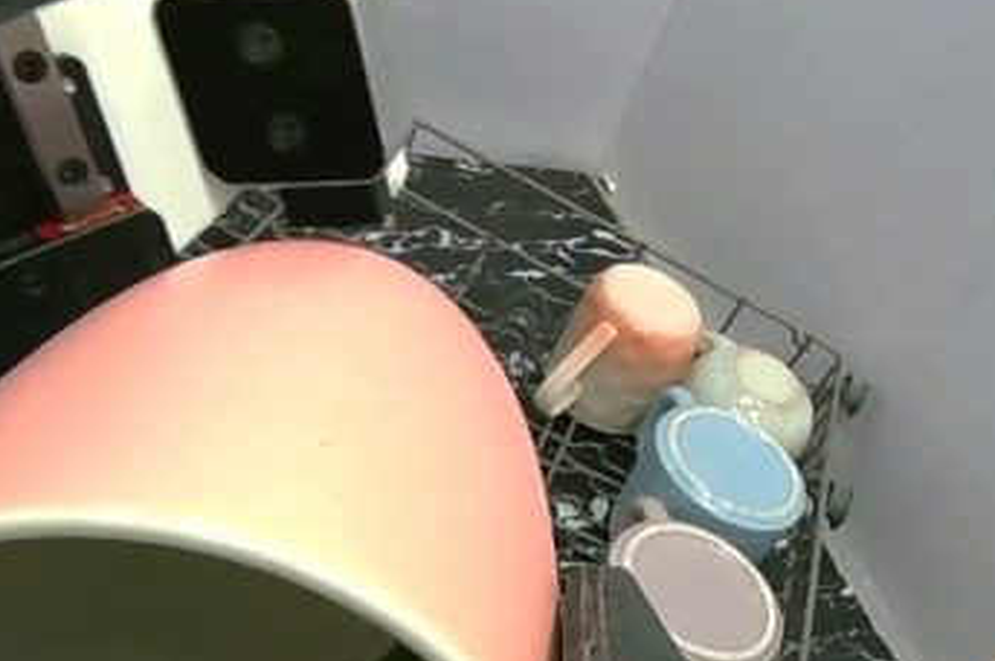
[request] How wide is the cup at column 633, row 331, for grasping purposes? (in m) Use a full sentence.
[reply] The physical width of the cup at column 633, row 331 comes out to 0.081 metres.
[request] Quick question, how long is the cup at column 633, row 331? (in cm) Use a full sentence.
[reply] Along its longest axis, the cup at column 633, row 331 measures 11.5 centimetres.
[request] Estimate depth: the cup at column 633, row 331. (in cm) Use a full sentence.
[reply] Seen from the camera, the cup at column 633, row 331 lies at a depth of 74.4 centimetres.
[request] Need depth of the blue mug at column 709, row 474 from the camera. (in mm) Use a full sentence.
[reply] The blue mug at column 709, row 474 appears at a camera distance of 672 millimetres.
